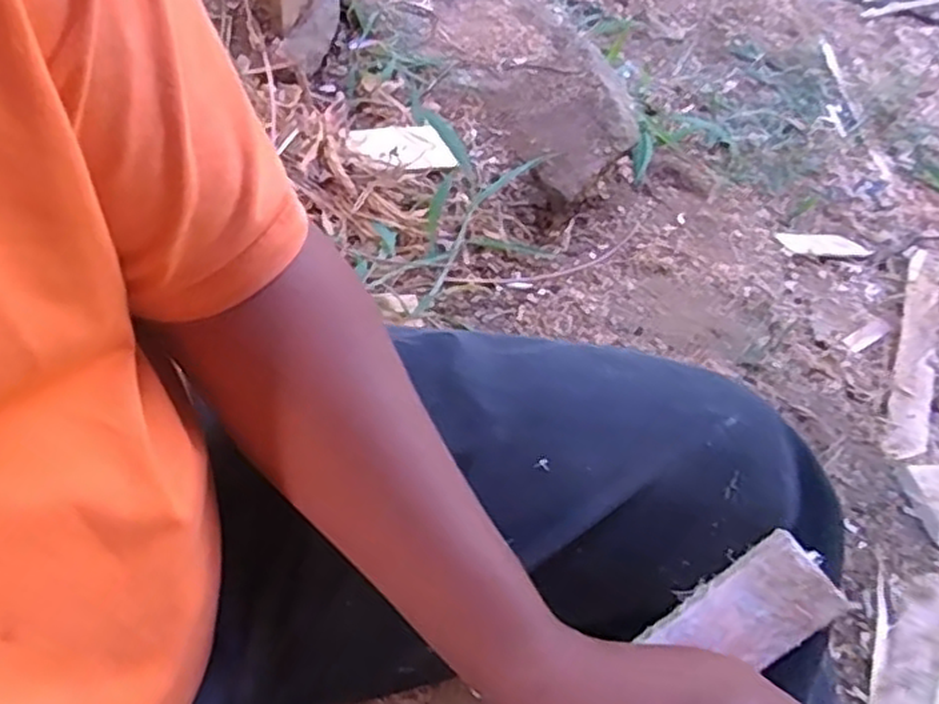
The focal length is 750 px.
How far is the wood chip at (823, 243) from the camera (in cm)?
113.9
